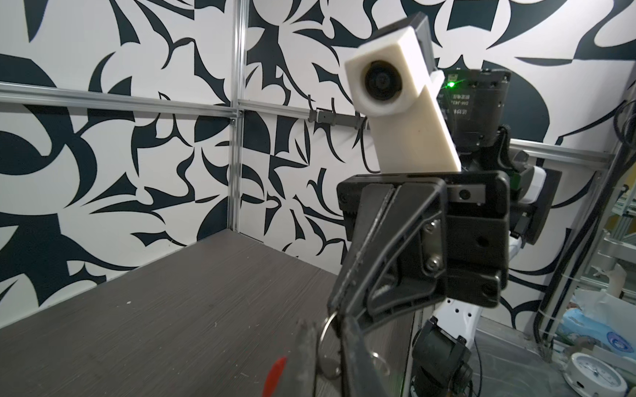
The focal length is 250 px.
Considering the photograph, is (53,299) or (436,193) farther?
(53,299)

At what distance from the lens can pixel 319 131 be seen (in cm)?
78.2

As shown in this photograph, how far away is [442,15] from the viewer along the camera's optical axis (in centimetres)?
57.7

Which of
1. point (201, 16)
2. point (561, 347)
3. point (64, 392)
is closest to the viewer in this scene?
point (64, 392)

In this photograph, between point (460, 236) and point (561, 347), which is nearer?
point (460, 236)

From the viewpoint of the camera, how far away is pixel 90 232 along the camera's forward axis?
2.005 ft

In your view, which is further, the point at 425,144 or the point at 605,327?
the point at 605,327

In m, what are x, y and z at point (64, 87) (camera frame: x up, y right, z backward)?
(0.209, -0.508, -0.510)

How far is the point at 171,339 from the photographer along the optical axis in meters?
0.510

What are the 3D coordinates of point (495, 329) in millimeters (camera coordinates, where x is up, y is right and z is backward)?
(-319, 464, -628)

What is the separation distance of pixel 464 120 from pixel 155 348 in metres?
0.617

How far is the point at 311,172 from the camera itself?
824 mm

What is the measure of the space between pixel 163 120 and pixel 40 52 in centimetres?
24.4

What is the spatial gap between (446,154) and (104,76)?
2.384ft

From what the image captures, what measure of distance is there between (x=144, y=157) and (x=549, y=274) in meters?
1.075

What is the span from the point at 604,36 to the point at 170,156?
106.4cm

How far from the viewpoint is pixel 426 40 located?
125 millimetres

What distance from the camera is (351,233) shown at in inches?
7.28

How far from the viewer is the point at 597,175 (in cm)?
50.1

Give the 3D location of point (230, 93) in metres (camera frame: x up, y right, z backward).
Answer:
(0.348, -0.306, -0.872)

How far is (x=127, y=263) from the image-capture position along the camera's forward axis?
701 mm

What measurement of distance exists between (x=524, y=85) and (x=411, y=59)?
2.070 feet

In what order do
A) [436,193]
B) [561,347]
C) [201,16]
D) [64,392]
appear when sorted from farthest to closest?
[201,16] → [561,347] → [64,392] → [436,193]
